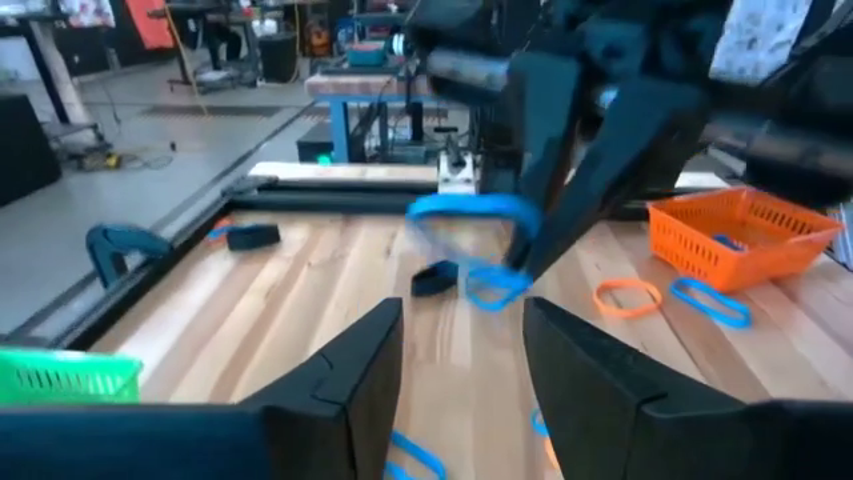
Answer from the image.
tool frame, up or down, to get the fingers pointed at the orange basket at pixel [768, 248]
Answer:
Down
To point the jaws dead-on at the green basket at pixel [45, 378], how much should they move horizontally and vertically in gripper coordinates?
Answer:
Left by 26.1 cm, down by 12.2 cm
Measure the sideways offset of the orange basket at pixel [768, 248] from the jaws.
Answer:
Right by 30.2 cm
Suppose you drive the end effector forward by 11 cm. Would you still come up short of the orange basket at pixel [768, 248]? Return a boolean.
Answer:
True
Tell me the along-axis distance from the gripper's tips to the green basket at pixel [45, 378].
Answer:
About 13.5 cm
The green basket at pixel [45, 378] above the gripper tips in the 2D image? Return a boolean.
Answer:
False
